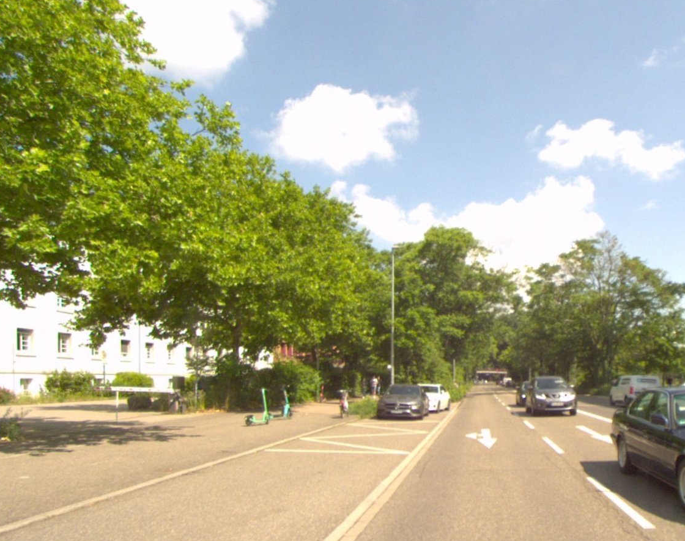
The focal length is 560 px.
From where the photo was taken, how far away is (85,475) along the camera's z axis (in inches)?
393

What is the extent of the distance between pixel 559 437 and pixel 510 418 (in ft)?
27.1

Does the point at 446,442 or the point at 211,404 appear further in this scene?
the point at 211,404

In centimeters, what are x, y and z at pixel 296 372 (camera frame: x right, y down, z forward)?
(-223, 554, 3122)

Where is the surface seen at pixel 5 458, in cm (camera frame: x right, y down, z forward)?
(-614, 366, 1190)

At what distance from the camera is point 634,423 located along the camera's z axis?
8.00 meters

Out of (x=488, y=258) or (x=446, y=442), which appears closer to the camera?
(x=446, y=442)

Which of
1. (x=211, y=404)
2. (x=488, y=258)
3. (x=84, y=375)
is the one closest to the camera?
(x=211, y=404)

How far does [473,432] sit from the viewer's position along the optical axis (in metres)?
16.6

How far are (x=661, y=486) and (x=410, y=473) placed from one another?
4.92 meters

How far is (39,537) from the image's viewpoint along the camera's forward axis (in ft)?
21.1

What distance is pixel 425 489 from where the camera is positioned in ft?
26.4

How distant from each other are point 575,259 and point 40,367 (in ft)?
142

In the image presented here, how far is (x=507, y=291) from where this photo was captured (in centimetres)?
4721

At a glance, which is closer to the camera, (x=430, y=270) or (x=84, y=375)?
(x=84, y=375)

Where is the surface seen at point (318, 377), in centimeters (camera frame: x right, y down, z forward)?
(-116, 643, 3444)

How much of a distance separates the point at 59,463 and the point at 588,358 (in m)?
54.3

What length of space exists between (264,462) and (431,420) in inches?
474

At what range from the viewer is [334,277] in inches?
958

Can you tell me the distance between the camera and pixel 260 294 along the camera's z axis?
2681 cm

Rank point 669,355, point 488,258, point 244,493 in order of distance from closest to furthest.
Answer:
point 244,493
point 488,258
point 669,355

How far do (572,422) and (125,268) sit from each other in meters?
15.0

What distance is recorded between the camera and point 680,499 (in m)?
5.20
